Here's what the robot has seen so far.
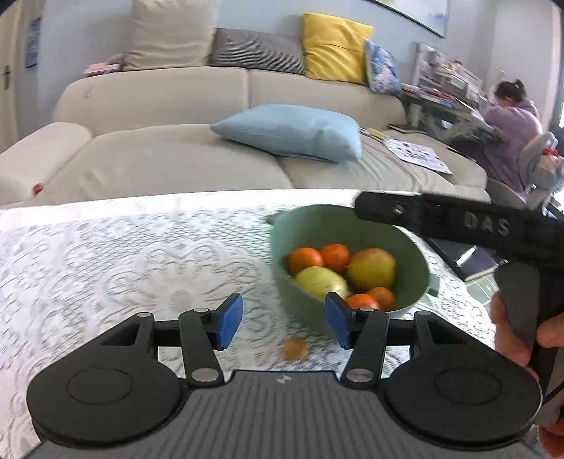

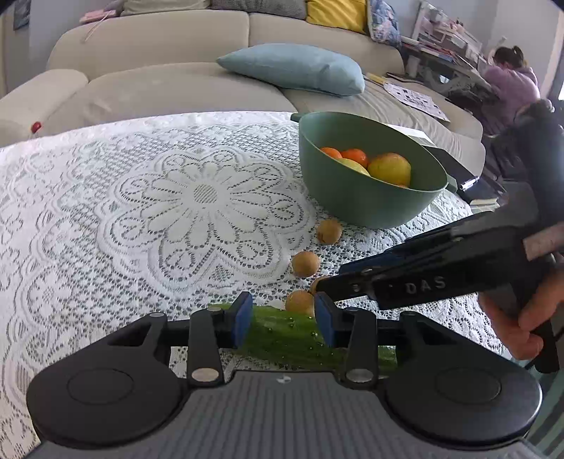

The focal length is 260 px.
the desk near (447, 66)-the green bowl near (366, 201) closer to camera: The green bowl
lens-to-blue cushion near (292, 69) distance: 26 in
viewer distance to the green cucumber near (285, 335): 6 in
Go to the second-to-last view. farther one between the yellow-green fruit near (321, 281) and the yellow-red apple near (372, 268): The yellow-red apple
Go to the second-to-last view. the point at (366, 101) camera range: 51 in
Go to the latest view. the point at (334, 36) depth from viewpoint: 42 in
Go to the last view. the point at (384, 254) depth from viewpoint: 8 in
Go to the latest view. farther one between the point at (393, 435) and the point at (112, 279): The point at (112, 279)
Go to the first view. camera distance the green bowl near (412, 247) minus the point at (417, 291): 2 in
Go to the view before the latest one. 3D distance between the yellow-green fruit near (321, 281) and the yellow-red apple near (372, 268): 3 in
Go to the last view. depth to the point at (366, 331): 3 in
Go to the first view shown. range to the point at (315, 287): 10 in
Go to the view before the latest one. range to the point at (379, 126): 54 in
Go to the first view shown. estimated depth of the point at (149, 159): 24 in
